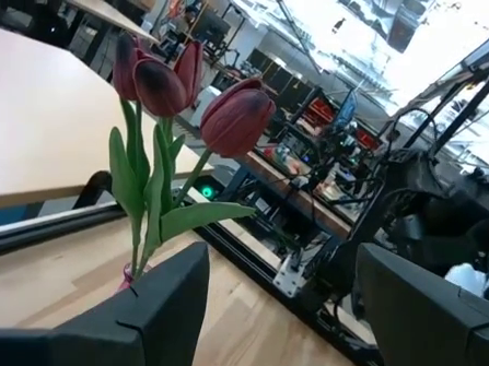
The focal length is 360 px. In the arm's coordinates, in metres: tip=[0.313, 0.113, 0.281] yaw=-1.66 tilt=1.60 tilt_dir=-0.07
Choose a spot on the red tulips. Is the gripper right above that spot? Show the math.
Red tulips: at (176, 89)
Going straight down, the gripper lands: below the picture
Gap right in the picture ≈ -0.077 m
Gap up in the picture ≈ 0.134 m
Picture right, in the arm's axes = (cos(yaw), sin(yaw)) = (cos(-1.66), sin(-1.66)) = (-0.089, -0.996)
Picture up, in the arm's axes = (-sin(yaw), cos(yaw)) = (0.996, -0.089)
Move = gap right * picture right + gap up * picture up = -0.077 * (-0.089, -0.996) + 0.134 * (0.996, -0.089) = (0.140, 0.065) m
New position = tip + move = (0.313, 0.113) + (0.140, 0.065) = (0.453, 0.178) m
Length of the move = sqrt(0.140^2 + 0.065^2) = 0.154 m
Lined up (within 0.02 m)? 0.154 >= 0.02, so no
